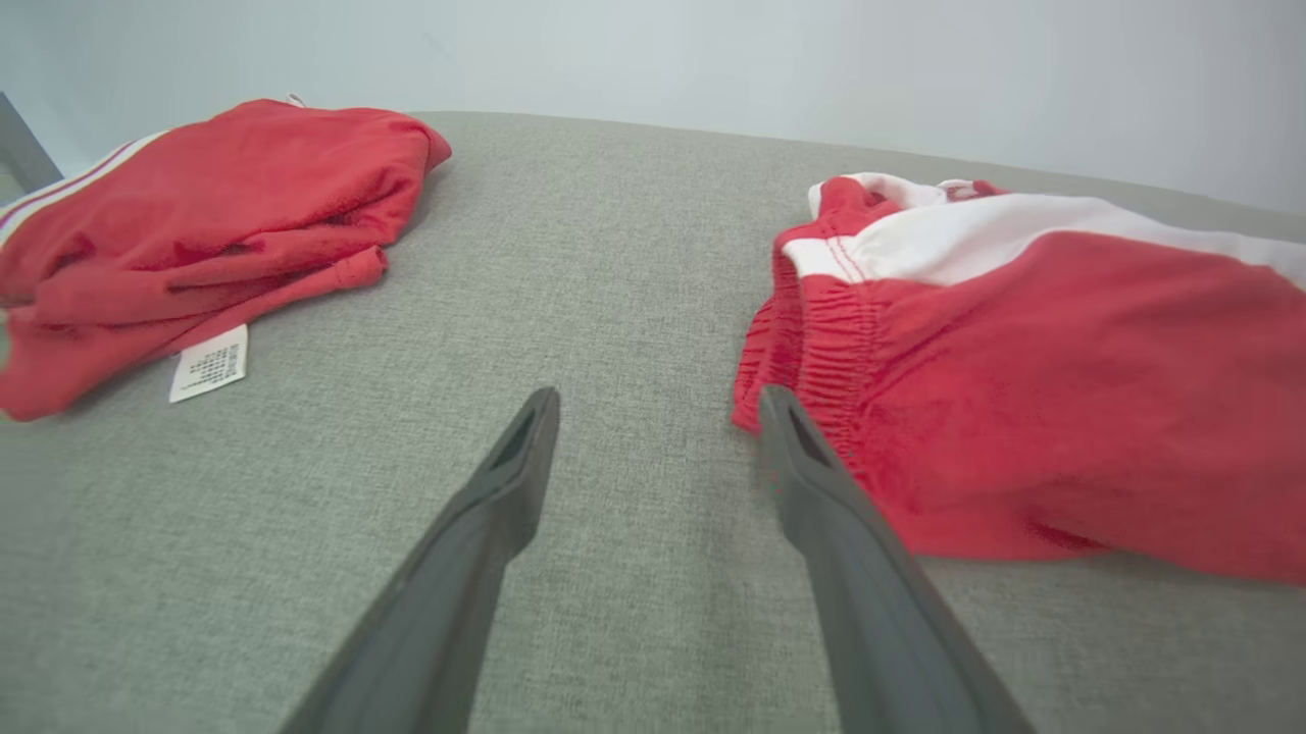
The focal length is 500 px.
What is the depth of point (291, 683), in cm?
12.6
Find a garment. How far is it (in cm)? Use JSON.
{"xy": [1019, 408], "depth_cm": 14.0}
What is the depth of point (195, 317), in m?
0.190
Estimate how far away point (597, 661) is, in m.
0.132
